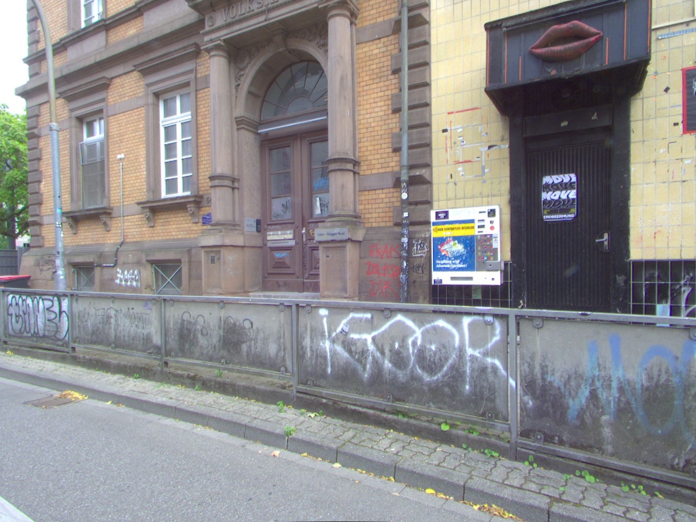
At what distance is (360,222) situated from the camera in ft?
23.0

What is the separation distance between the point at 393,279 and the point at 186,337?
10.3 ft

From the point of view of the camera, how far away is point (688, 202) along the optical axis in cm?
517

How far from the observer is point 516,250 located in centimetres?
602

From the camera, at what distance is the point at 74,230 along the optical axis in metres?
10.9

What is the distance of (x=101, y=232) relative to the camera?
10.5 metres

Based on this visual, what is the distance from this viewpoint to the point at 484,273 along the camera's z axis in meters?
5.75

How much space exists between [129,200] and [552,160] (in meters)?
8.90

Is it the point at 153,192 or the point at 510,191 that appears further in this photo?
the point at 153,192

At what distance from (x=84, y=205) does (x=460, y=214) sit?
9.85 metres

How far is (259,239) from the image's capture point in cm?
859

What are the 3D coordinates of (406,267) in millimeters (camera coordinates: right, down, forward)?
(877, 90, 6439)

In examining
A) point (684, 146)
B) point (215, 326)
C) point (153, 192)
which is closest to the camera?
point (215, 326)

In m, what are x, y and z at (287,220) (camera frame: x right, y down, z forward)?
(-1.21, -0.77, 8.49)

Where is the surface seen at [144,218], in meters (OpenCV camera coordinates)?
(-4.67, -0.94, 9.72)

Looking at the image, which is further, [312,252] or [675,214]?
[312,252]

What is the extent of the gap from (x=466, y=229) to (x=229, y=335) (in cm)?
337

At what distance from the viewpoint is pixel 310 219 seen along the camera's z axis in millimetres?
8203

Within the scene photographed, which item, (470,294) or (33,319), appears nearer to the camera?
(470,294)

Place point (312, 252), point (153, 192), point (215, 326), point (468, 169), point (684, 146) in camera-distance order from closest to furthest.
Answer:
point (215, 326), point (684, 146), point (468, 169), point (312, 252), point (153, 192)

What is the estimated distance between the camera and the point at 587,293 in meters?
5.79

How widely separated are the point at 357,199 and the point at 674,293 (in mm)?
4377

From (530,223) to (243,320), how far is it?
4170mm
